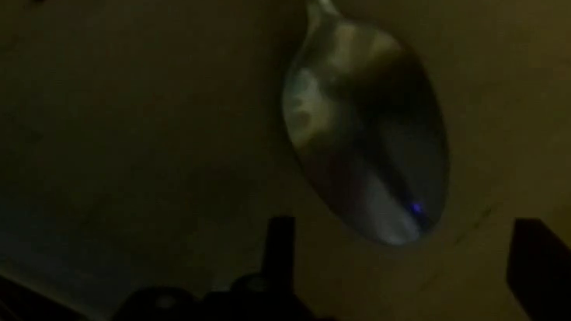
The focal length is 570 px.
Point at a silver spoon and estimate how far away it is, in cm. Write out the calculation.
Position in the image: (366, 132)
Edges: (281, 97), (411, 48)
Span in the image = sqrt((411 - 281)^2 + (97 - 48)^2) = 139 px
Real span ≈ 3.6 cm
Distance = focal length * real span / span in the image = 570 * 3.6 / 139 = 14.8 cm
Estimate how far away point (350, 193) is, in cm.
15.6
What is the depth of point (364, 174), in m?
0.154
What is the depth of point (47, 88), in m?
0.144
